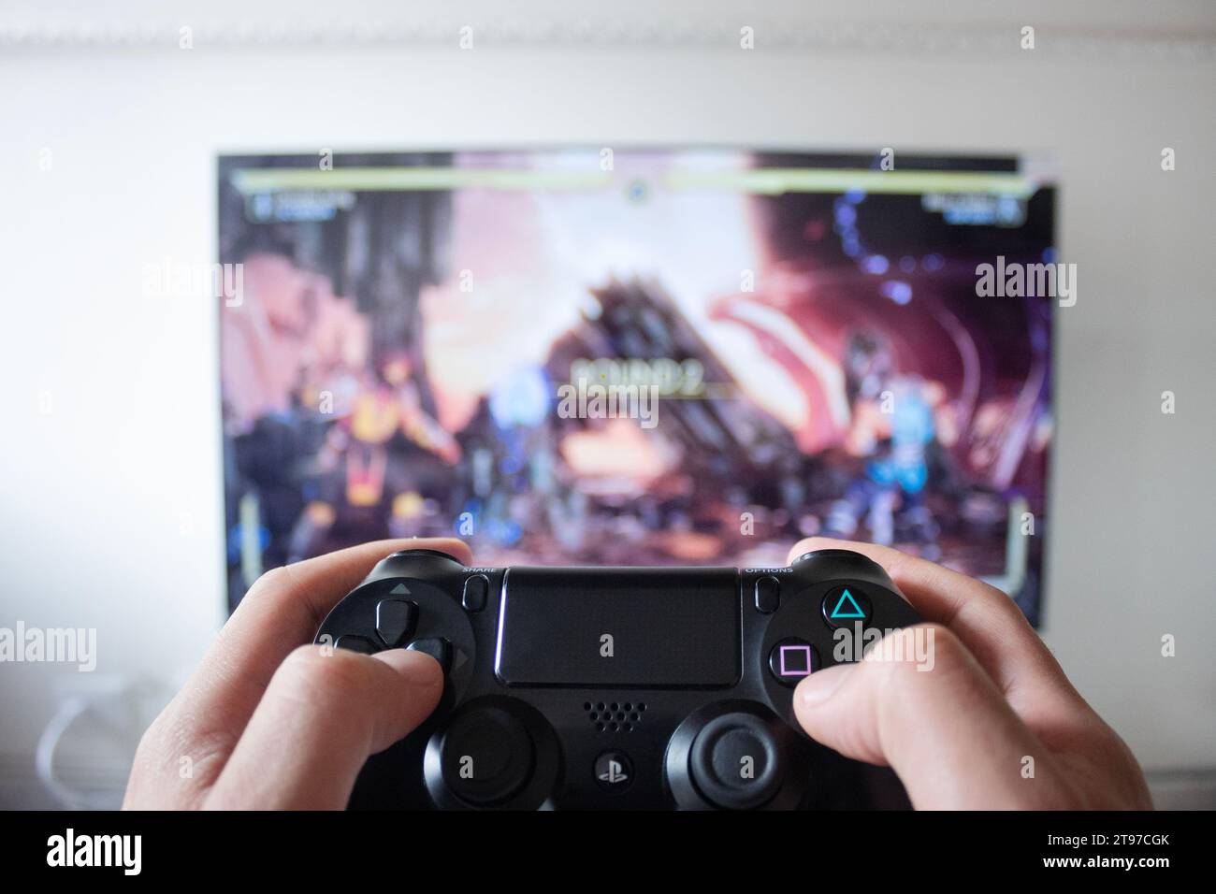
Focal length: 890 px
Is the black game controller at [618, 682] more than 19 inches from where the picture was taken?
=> No.
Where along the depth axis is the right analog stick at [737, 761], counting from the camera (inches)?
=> Its depth is about 9.0 inches.
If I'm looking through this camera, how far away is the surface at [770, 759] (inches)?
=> 9.0 inches from the camera.
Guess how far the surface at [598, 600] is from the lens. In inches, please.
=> Maybe 9.5 inches.
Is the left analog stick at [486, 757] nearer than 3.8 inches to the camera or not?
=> No.
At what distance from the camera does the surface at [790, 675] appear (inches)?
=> Maybe 9.3 inches.
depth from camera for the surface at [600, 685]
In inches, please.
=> The depth is 9.5 inches.
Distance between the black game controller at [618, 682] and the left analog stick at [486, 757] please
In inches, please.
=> About 1.5 inches.
